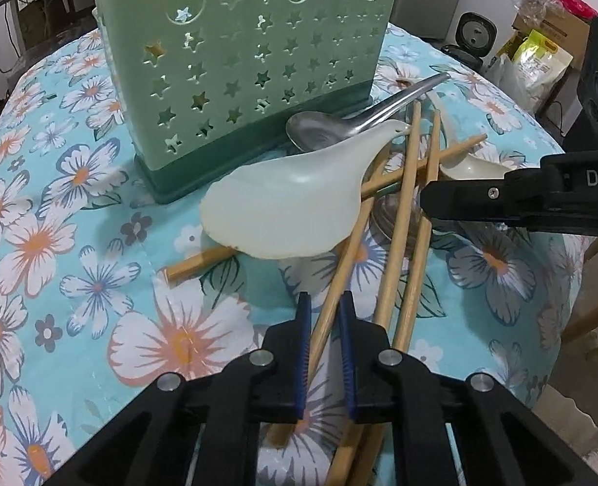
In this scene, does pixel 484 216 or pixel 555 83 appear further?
pixel 555 83

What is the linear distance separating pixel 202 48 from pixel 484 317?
0.184 meters

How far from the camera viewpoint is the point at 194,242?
14.0 centimetres

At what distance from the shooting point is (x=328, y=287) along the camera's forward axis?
132 mm

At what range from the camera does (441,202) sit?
13.3cm

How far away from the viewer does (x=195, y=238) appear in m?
0.141

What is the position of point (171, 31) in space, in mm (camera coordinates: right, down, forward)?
(-54, -83, 90)

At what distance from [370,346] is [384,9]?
0.203 metres

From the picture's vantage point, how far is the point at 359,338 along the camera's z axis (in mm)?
92

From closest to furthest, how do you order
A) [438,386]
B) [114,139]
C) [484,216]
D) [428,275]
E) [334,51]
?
[438,386] → [484,216] → [428,275] → [334,51] → [114,139]

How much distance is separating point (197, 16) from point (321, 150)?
0.099 metres

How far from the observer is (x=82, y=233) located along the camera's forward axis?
0.136 m

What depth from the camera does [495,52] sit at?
4.477 ft

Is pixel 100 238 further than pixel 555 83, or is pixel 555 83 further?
pixel 555 83

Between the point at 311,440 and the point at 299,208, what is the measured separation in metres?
0.099

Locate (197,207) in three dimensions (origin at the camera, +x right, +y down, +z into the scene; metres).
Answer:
(-0.054, -0.018, 0.151)

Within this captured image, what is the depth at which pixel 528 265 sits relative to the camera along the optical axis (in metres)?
0.145

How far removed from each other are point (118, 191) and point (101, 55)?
0.274 m

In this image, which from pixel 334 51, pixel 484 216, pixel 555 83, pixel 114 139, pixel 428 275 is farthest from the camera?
pixel 555 83

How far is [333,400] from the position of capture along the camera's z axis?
0.350ft

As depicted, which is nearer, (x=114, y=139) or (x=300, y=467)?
(x=300, y=467)

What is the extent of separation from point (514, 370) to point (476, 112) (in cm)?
23.1

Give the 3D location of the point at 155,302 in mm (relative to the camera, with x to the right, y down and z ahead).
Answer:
(-66, 27, 124)
